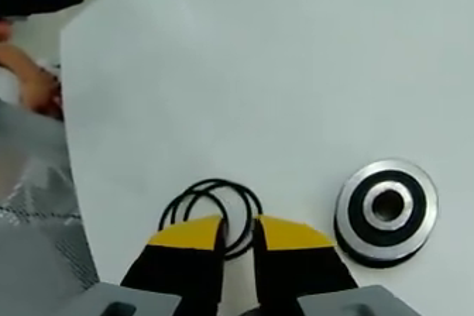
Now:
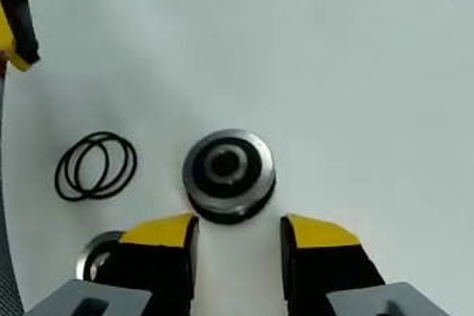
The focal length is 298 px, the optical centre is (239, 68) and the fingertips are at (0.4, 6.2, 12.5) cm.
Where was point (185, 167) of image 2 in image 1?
[337, 209]
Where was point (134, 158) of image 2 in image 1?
[257, 205]
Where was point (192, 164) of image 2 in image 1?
[347, 207]
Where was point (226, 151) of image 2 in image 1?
[386, 190]
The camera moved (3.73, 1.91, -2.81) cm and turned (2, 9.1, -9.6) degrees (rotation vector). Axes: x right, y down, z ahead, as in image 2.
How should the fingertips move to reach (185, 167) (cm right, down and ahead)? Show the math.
Match in image 1: (337, 209)
Lens distortion: too large to triangulate
Depth by eye: about 13.2 cm
Right of the camera: about -2.5 cm
Down from the camera: about 4.6 cm
Offset = (right, down, depth) - fingertips = (-2.5, 4.6, 13.2) - (0.4, 6.2, 12.5) = (-2.9, -1.6, 0.7) cm
Is that point where the fingertips would close? maybe
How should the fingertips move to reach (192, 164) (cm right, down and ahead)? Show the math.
Match in image 1: (347, 207)
Lens distortion: too large to triangulate
Depth by eye: about 13.2 cm
Right of the camera: about -2.2 cm
Down from the camera: about 4.4 cm
Offset = (right, down, depth) - fingertips = (-2.2, 4.4, 13.2) - (0.4, 6.2, 12.5) = (-2.6, -1.8, 0.7) cm
Is that point where the fingertips would close? maybe
